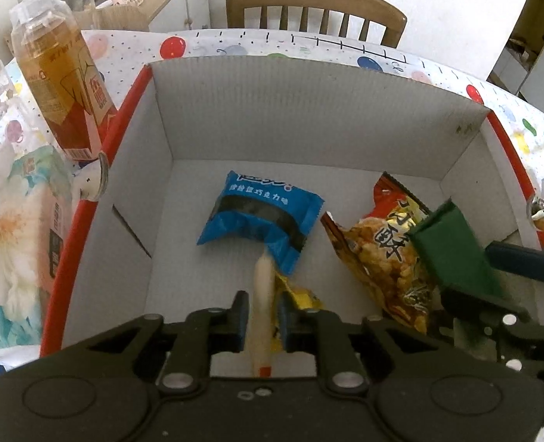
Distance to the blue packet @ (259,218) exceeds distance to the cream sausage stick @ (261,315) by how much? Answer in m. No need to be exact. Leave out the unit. 0.05
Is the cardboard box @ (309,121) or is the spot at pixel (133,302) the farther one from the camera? cardboard box @ (309,121)
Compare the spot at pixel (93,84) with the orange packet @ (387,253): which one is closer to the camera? orange packet @ (387,253)
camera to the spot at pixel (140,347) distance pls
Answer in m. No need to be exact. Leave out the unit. 0.07
